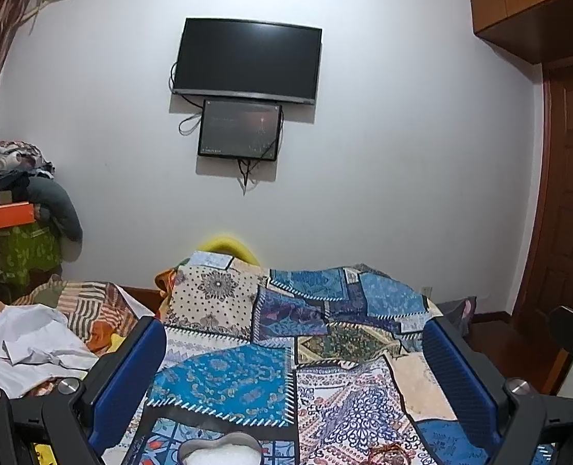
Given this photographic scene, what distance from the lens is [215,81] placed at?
142.6 centimetres

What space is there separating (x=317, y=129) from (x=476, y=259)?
1362 mm

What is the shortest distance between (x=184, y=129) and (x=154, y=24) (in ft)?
2.216

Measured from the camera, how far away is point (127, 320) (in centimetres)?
98.9

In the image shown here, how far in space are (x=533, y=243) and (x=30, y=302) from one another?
2.877 meters

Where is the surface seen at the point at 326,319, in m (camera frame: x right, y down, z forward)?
(0.111, 0.241, 0.846)

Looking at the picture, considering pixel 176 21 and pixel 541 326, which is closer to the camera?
pixel 176 21

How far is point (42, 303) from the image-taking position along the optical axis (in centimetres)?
88.4

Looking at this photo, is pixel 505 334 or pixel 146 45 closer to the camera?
pixel 146 45

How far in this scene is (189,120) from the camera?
1518 mm

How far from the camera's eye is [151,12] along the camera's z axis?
1355mm

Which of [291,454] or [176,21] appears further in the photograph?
[176,21]

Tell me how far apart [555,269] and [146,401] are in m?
2.273

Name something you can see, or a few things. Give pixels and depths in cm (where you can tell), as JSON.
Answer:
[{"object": "TV", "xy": [247, 59], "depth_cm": 142.0}, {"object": "patchwork bedspread", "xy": [319, 327]}]

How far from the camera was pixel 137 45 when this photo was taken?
1.391m

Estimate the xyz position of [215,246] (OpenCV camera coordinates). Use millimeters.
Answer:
(-373, 76, 1641)

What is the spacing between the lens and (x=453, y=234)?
180.6cm

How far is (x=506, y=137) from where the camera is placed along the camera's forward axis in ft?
5.634
